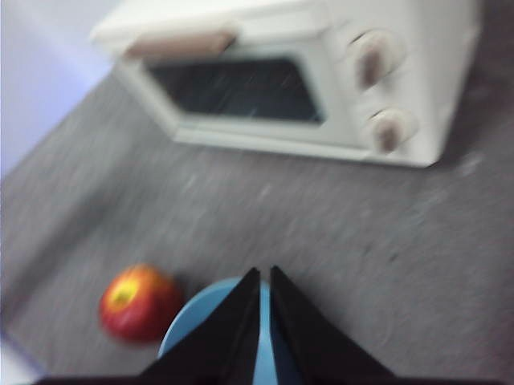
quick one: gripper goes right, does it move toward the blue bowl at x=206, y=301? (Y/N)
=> N
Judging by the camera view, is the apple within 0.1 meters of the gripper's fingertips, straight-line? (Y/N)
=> N
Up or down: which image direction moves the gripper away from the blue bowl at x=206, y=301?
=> up
